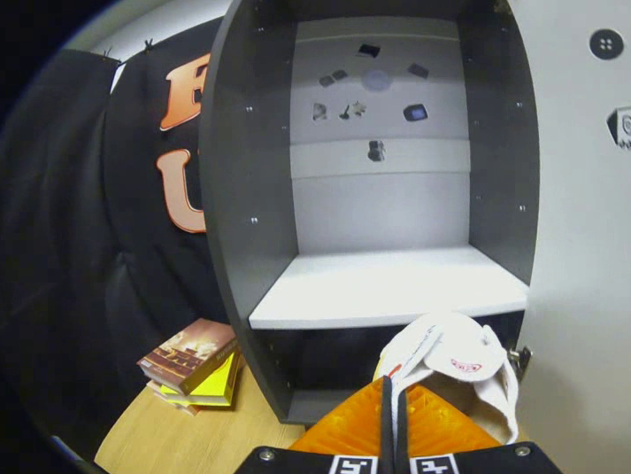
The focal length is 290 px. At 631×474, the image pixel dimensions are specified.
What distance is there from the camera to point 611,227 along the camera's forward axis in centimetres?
13.1

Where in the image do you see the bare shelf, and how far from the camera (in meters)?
(388,287), 0.345 meters

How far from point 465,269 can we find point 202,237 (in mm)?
736

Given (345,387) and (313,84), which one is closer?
(345,387)

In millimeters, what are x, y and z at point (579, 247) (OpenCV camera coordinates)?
(224, 6, 174)

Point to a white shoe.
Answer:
(453, 362)

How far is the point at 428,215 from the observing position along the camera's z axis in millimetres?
518

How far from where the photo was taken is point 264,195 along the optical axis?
1.312 ft

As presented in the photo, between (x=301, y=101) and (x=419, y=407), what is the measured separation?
57.6 cm

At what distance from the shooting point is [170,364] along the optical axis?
0.494 meters

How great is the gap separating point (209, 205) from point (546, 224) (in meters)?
0.342

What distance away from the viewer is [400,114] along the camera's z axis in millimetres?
490

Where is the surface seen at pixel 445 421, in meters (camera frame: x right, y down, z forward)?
(0.045, 0.082, 0.082)

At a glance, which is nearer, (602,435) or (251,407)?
(602,435)

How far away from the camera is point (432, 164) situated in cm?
49.5

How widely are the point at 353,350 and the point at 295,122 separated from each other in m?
0.503

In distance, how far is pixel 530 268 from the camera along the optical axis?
27.2 centimetres

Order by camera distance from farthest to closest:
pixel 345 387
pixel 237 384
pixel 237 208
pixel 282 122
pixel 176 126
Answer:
pixel 176 126, pixel 237 384, pixel 282 122, pixel 345 387, pixel 237 208

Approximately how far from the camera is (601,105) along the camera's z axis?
4.56 inches
